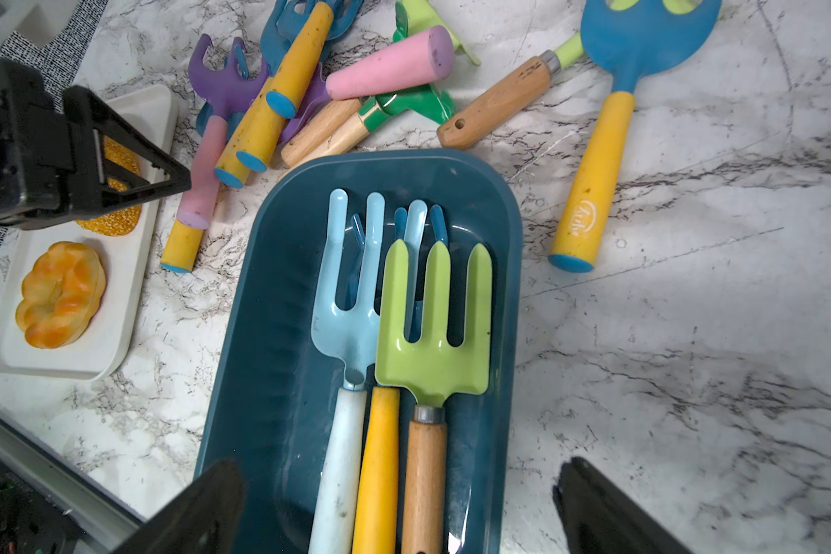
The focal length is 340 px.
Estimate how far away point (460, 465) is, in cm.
20.5
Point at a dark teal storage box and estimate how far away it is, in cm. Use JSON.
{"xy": [277, 382], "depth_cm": 23.6}
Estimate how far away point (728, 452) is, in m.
0.170
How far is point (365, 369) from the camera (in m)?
0.212
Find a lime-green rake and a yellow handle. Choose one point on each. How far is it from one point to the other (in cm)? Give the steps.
Lime-green rake: at (433, 367), depth: about 20.8 cm
Yellow handle: at (579, 232), depth: about 19.2 cm
Difference across the image: about 11.2 cm
Depth difference = 20.8 - 19.2 = 1.6 cm
Straight-line distance = sqrt(difference across the image^2 + depth difference^2) = sqrt(11.2^2 + 1.6^2) = 11.3 cm
